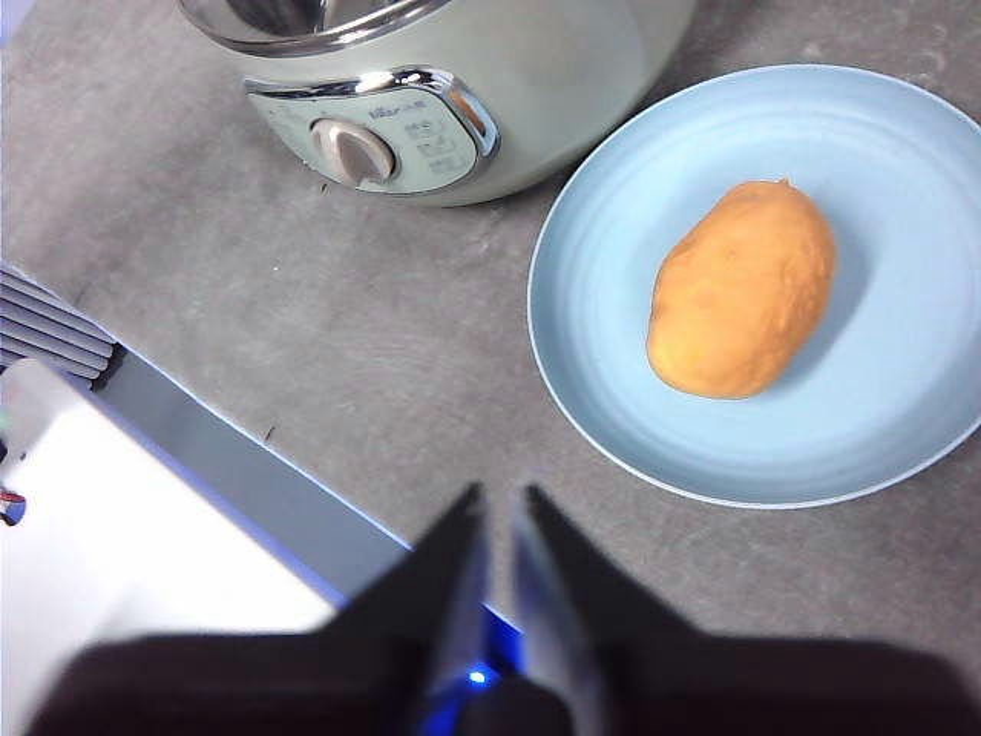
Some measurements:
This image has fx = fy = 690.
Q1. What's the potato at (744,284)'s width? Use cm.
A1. Approximately 6.1 centimetres

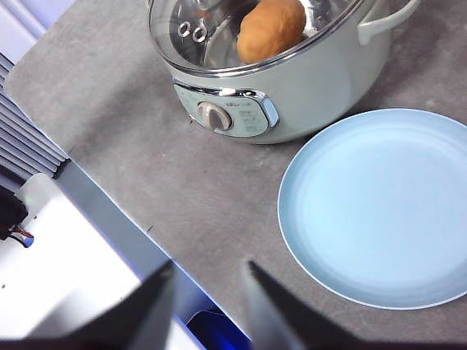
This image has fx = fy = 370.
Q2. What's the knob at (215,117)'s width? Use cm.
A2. Approximately 3.5 centimetres

